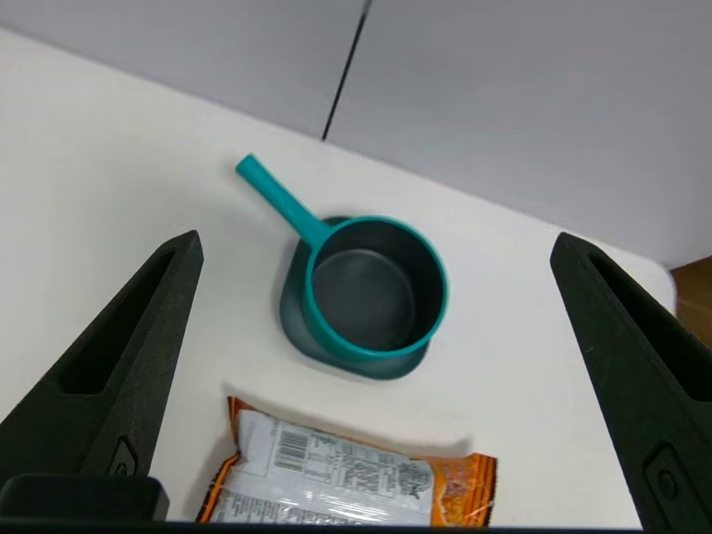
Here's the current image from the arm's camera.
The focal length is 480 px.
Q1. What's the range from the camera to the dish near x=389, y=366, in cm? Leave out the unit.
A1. 38

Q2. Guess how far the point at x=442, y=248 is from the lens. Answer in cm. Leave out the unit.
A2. 47

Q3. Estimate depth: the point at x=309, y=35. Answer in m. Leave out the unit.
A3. 0.35

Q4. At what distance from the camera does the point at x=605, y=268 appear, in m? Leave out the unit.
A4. 0.11

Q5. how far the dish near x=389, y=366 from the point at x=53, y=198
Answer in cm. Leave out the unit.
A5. 31

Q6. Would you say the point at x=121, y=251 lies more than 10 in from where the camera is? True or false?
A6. true

